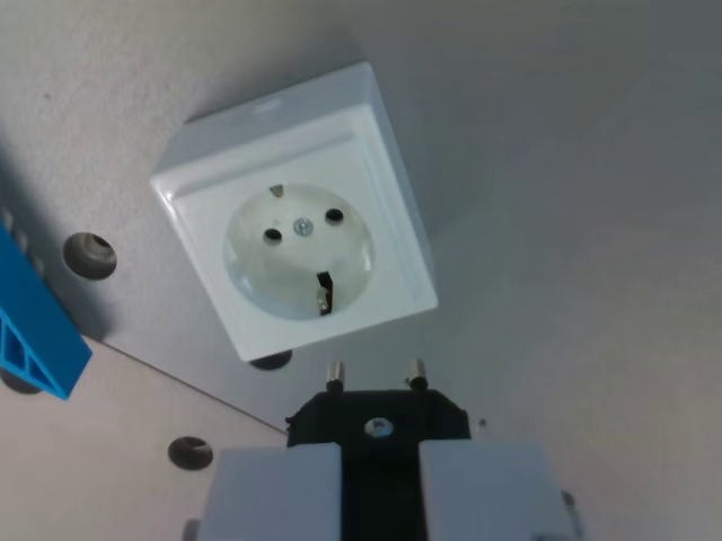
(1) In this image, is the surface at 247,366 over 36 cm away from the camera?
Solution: No.
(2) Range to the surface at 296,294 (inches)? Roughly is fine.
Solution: 8 in.
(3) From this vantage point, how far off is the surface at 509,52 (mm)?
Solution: 206 mm.
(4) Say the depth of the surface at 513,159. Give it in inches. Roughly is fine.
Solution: 9 in.
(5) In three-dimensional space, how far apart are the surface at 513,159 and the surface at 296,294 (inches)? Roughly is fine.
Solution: 3 in.
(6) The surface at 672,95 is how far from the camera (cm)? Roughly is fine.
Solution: 21 cm.
